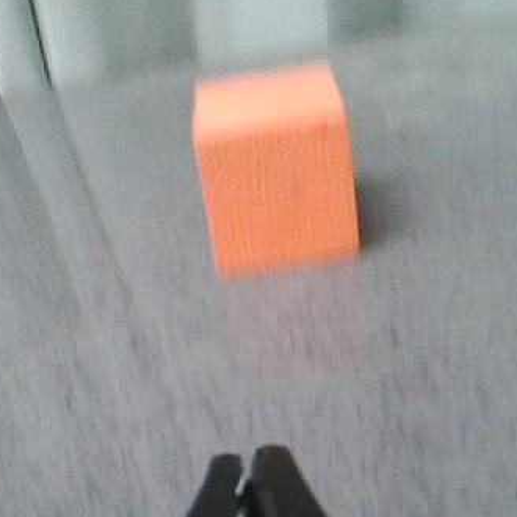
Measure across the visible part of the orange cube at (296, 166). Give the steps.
Real span ≈ 6.0 cm
Opposite edges: (200, 181), (352, 159)
Span in the image = √((352 - 200)² + (181 - 159)²) = 154 px
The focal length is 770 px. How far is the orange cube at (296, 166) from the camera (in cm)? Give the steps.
Distance = focal length · real span / span in the image = 770 · 6.0 / 154 = 30.0 cm
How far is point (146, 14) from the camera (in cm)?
63.3
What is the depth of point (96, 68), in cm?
63.8
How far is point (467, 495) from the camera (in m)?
0.201
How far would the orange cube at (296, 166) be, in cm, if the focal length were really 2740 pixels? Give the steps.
Distance = focal length · real span / span in the image = 2740 · 6.0 / 154 = 106.8 cm
